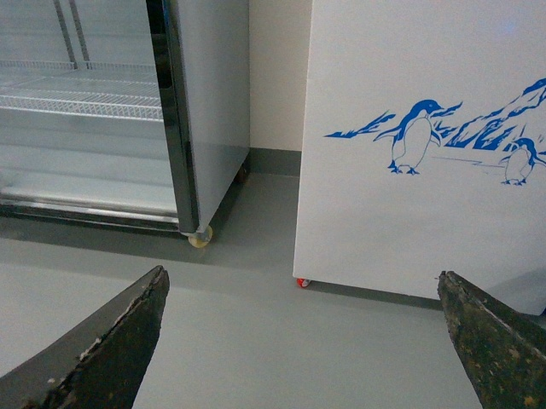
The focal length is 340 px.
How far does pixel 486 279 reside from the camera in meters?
0.622

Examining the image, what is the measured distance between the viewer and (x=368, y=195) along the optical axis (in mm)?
596

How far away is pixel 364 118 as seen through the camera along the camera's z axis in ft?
1.740

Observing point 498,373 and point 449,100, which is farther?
point 449,100

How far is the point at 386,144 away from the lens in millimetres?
543

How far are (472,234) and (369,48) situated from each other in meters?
0.360

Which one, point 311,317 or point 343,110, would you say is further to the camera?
point 311,317

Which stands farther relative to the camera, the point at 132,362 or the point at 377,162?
the point at 377,162

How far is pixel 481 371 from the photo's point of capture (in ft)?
0.267

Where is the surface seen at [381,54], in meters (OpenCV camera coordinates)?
(0.157, -0.224, 0.487)

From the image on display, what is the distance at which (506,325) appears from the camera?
0.075m

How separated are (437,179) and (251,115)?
31.40 inches

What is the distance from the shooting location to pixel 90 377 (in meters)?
0.065

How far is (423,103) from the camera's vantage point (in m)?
0.497

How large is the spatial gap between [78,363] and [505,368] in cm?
8.9

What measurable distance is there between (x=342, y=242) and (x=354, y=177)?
0.135m

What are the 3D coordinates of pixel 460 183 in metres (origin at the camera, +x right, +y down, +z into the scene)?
(0.304, -0.042, 0.549)
